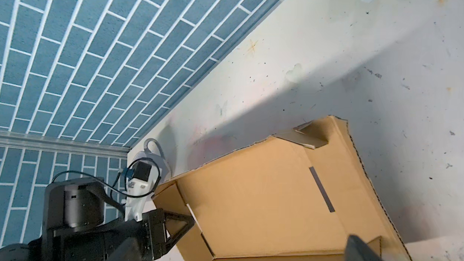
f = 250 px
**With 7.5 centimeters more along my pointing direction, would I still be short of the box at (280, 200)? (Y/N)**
Y

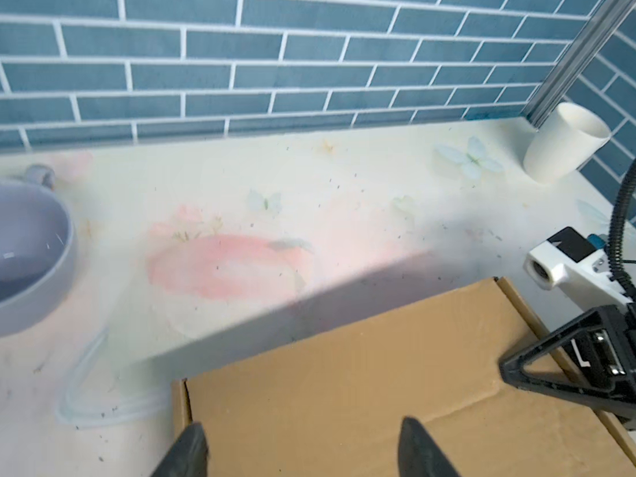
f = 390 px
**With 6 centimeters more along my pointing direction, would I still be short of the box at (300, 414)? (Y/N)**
Y

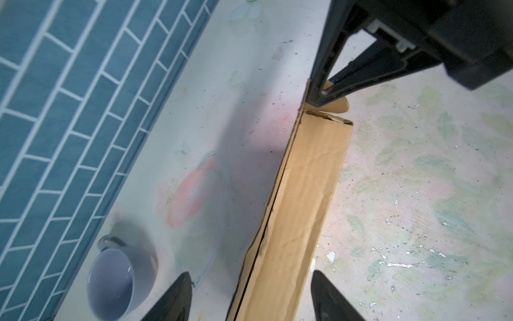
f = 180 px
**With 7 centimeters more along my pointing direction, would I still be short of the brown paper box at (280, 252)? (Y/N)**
N

